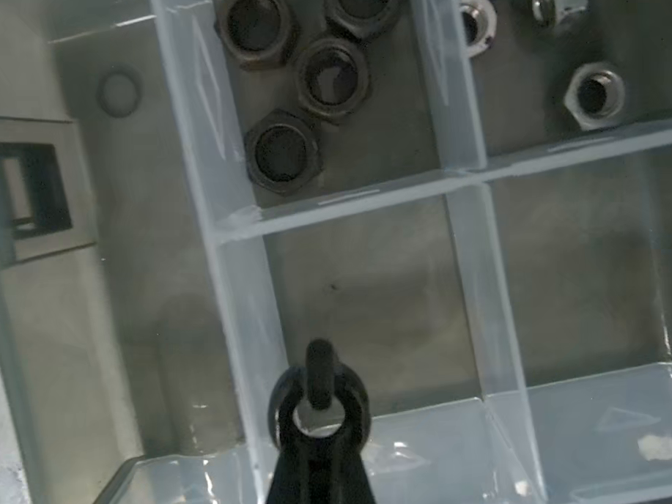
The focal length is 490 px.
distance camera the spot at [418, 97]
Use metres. 0.162 metres
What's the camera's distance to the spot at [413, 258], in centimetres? 17.1 centimetres
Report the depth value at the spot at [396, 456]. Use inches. 6.2 inches
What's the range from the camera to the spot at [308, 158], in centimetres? 15.2 centimetres
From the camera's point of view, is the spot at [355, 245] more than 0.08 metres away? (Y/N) Y
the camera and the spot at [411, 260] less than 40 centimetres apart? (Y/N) Y
